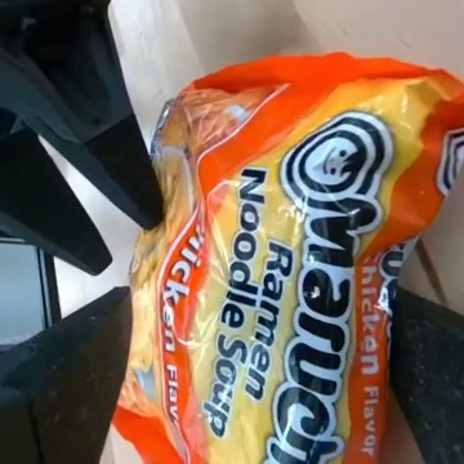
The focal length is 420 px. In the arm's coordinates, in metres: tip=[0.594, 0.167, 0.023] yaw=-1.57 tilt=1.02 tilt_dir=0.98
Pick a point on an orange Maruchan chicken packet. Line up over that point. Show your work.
Orange Maruchan chicken packet: pixel (311, 146)
Where the gripper would land: (254, 303)
Gap right in the picture ≈ 0.029 m
Gap up in the picture ≈ 0.032 m
Picture right, in the arm's axes = (cos(yaw), sin(yaw)) = (cos(-1.57), sin(-1.57)) = (0.001, -1.000)
Picture up, in the arm's axes = (-sin(yaw), cos(yaw)) = (1.000, 0.001)
Move = gap right · picture right + gap up · picture up = 0.029 · (0.001, -1.000) + 0.032 · (1.000, 0.001) = (0.032, -0.029) m
Goal = tip + move = (0.594, 0.167) + (0.032, -0.029) = (0.626, 0.138) m
Distance to move = √(0.032² + (-0.029)²) = 0.043 m
Lined up before moving (within 0.02 m)? 0.043 ≥ 0.02, so no
